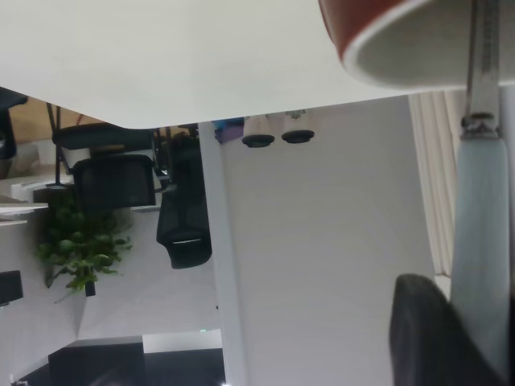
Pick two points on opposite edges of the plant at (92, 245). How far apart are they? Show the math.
Real size ~ 86.8 cm
Opposite edges: (43, 234), (120, 252)
Size in pixels = sqrt((120 - 43)**2 + (252 - 234)**2) = 79 px
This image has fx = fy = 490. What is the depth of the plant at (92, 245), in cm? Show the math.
Distance from the camera = focal length * real size / size in pixels = 490 * 86.8 / 79 = 538.4 cm
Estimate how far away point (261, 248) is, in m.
1.659
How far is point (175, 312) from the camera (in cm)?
516.0
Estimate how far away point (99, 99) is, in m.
0.459
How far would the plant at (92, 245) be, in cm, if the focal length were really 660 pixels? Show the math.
Distance from the camera = focal length * real size / size in pixels = 660 * 86.8 / 79 = 725.2 cm
